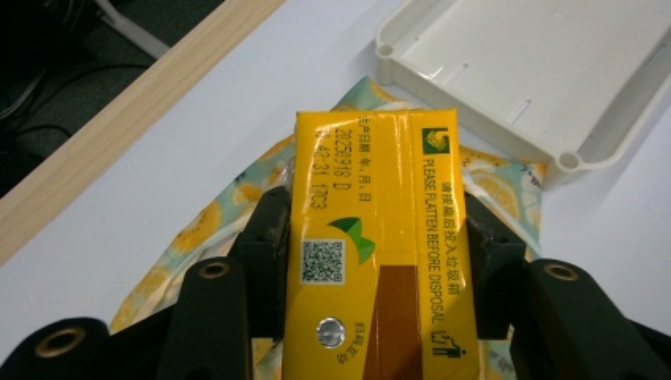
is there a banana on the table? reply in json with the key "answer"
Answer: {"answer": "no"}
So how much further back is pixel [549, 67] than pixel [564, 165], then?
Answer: 64 millimetres.
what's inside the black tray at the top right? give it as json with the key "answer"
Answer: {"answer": "the tray at the top right is white, not black, and the part in view looks empty"}
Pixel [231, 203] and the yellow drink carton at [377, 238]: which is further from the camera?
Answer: Pixel [231, 203].
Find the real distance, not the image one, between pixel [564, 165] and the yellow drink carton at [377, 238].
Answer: 220 millimetres.
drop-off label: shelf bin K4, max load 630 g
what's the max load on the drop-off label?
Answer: 630 g
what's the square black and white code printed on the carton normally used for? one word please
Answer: scanning
